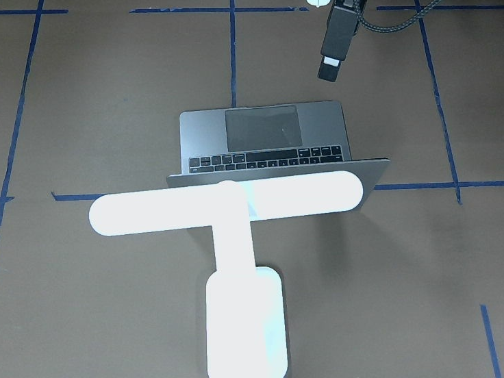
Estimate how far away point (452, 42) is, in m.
0.990
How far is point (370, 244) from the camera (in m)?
0.810
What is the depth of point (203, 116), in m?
0.881
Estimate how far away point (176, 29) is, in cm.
97.5
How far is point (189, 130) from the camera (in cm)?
87.2
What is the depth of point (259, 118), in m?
0.886
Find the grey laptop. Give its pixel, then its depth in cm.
(221, 145), 86.1 cm
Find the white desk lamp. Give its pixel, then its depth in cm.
(247, 304), 43.5 cm
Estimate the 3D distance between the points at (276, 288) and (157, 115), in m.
0.384
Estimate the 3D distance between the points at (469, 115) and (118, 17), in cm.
73.3
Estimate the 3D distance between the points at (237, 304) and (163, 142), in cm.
49.2
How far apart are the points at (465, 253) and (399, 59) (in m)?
0.395
